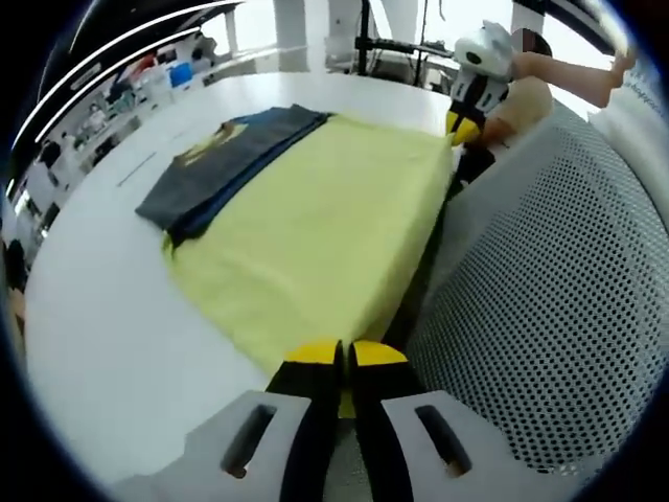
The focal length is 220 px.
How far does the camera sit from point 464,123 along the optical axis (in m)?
0.237

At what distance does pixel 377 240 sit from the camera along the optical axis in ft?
0.574

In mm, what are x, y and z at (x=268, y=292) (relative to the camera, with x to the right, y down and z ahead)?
(-56, 34, 155)

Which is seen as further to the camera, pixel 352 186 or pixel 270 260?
pixel 352 186

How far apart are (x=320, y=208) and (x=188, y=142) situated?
1.185ft

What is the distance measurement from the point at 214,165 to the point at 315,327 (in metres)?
0.259

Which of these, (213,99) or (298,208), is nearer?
(298,208)

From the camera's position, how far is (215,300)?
154mm

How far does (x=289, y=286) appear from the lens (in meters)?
0.157

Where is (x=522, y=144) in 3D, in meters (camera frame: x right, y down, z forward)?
(0.151, -0.086, 0.128)

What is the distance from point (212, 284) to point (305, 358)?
117 millimetres

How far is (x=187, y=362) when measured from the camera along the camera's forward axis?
0.406 ft

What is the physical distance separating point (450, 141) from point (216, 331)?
33.1 cm

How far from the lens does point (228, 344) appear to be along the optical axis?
0.448 ft

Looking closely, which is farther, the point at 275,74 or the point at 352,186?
the point at 275,74

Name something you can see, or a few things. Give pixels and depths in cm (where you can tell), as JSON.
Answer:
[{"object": "folded garment", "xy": [224, 157], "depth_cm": 26.8}, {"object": "table", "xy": [115, 344]}]

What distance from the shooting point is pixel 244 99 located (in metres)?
0.466

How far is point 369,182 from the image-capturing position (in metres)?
0.233
